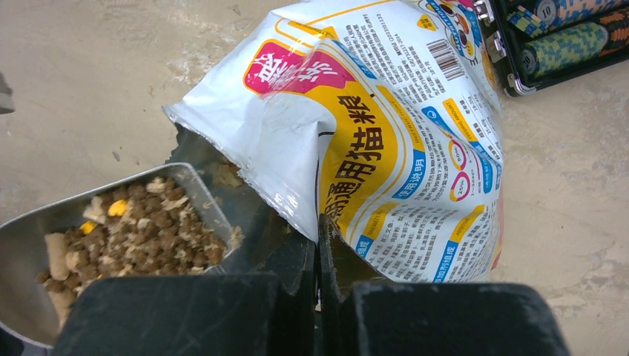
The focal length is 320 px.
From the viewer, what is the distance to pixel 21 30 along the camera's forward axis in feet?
1.333

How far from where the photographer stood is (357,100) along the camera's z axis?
151 mm

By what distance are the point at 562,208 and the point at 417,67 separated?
311mm

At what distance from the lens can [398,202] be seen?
0.171 m

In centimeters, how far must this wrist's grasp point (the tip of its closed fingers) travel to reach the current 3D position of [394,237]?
5.4

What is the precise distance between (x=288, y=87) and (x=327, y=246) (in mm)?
80

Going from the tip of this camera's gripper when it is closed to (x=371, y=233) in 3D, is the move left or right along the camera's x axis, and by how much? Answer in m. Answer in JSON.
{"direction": "right", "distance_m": 0.030}

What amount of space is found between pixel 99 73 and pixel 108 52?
0.030m

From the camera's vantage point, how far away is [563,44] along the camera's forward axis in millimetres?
327

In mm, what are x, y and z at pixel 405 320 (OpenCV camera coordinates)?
(8, 14, 32)

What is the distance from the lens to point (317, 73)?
0.152m

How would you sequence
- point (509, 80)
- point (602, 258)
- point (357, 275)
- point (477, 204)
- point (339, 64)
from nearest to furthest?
point (357, 275) < point (339, 64) < point (477, 204) < point (509, 80) < point (602, 258)

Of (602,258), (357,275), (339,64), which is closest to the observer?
(357,275)

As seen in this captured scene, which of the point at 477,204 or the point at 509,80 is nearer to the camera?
the point at 477,204

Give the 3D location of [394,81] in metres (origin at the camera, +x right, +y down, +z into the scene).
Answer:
(0.044, -0.059, 0.190)

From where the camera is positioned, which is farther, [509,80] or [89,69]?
[89,69]

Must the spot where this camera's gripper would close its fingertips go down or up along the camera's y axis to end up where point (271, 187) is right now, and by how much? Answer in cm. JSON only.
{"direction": "up", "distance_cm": 2.4}

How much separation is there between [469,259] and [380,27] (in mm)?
153

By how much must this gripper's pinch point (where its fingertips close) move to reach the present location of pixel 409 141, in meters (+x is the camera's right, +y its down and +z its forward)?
(0.046, -0.047, 0.014)

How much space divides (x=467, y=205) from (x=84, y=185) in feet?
1.479

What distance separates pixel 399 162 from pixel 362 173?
0.79 inches

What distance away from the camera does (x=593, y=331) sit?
1.268ft

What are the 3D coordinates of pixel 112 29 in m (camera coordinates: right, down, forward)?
(-0.261, -0.192, 0.400)

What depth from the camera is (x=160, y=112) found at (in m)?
0.402

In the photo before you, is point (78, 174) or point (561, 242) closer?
point (561, 242)

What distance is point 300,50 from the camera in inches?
6.95

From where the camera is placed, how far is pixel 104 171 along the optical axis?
1.345ft
